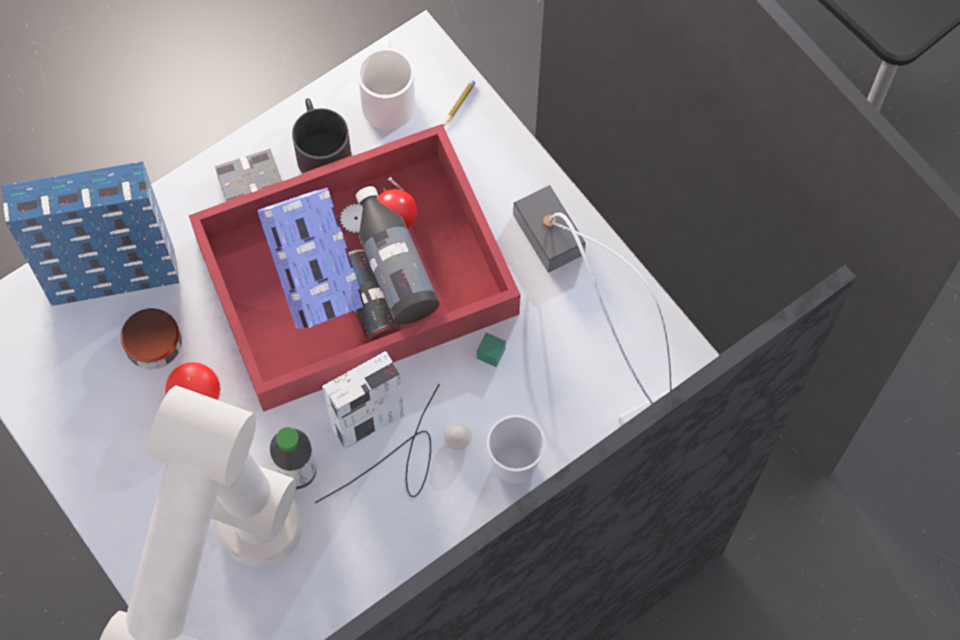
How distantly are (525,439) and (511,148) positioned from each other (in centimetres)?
48.1

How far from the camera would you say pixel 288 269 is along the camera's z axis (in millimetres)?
2590

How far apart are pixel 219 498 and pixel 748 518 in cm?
132.1

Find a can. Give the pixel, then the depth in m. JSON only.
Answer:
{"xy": [374, 301], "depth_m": 2.648}

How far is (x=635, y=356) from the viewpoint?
267.7 centimetres

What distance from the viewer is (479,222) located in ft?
8.777

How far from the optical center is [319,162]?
8.921 feet

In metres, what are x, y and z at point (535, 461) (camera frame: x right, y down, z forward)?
(0.076, 0.193, 2.513)

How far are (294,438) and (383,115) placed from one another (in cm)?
56.6

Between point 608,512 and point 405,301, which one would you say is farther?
point 405,301

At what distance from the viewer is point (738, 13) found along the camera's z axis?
257.6 cm

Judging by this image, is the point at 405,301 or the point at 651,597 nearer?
the point at 405,301

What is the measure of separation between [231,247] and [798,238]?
0.870 m

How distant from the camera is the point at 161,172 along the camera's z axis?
11.783ft

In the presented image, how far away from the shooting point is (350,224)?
108.06 inches

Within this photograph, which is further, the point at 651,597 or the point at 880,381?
the point at 651,597

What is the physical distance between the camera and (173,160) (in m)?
3.601

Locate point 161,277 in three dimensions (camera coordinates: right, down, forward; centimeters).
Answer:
(-46.5, -6.2, 268.7)
